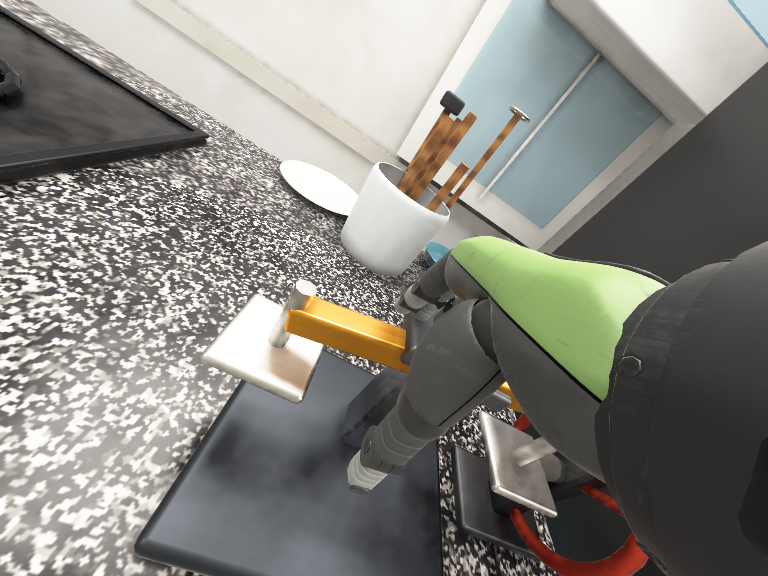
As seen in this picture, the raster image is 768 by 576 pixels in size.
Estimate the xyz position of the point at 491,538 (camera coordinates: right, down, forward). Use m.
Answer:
(0.133, 0.309, 0.342)

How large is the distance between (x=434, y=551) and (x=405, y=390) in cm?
30.7

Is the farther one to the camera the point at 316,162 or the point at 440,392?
the point at 316,162

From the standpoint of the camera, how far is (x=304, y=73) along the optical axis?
3.790ft

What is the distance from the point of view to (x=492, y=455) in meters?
0.272

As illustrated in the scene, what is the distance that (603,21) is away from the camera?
0.817m

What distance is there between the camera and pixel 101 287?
316 millimetres

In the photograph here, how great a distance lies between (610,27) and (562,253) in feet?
2.246

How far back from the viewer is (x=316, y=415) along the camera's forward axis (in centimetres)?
32.7

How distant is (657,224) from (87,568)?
0.955 metres

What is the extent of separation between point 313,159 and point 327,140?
11.4 centimetres

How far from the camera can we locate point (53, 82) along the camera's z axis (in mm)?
488

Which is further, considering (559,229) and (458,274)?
(559,229)

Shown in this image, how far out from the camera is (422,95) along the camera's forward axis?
1.149 metres

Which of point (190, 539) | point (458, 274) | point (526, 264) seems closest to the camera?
point (526, 264)

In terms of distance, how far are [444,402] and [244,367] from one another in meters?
0.164

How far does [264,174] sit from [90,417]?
2.019 ft

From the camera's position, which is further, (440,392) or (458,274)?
(458,274)

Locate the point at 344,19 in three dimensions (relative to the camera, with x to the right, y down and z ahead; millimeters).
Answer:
(-149, -1015, 1048)

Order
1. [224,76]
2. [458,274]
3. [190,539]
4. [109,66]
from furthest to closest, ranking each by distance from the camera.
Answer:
[224,76], [109,66], [190,539], [458,274]

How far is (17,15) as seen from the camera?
0.606 meters

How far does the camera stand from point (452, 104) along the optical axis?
0.604 metres

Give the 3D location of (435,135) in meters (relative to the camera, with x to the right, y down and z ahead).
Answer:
(0.105, -0.310, 0.563)
